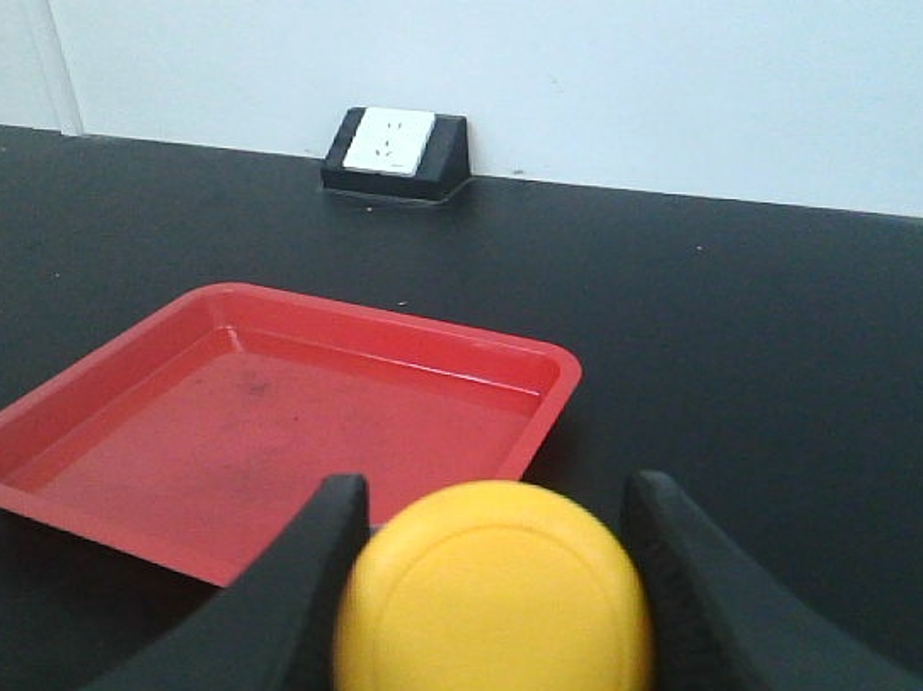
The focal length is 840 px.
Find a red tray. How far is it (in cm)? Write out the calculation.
Location: (176, 448)
Opposite edges: (10, 510), (495, 333)
Apparent size = √((495 - 10)² + (510 - 333)²) = 516 px
Physical size ≈ 31.6 cm
Distance from the camera = focal length × physical size / apparent size = 840 × 31.6 / 516 = 51.4 cm
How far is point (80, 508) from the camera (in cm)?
50.5
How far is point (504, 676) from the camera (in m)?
0.099
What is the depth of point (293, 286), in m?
0.753
